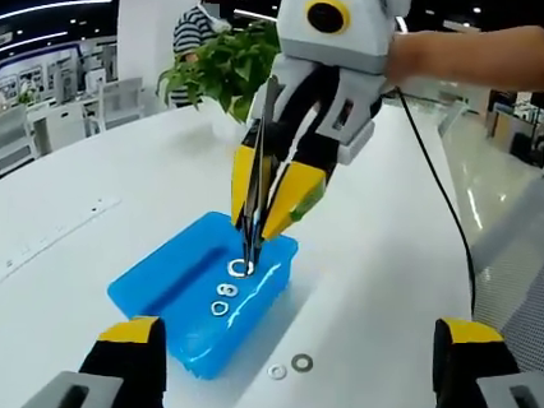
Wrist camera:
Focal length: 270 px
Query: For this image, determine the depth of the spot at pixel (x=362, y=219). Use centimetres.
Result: 41.2
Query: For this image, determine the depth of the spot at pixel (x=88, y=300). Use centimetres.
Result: 25.1
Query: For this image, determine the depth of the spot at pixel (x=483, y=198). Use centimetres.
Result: 216.1
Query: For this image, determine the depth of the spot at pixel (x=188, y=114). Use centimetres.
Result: 109.2
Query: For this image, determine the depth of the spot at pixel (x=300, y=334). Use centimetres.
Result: 23.7
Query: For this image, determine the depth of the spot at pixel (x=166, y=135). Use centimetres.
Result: 80.7
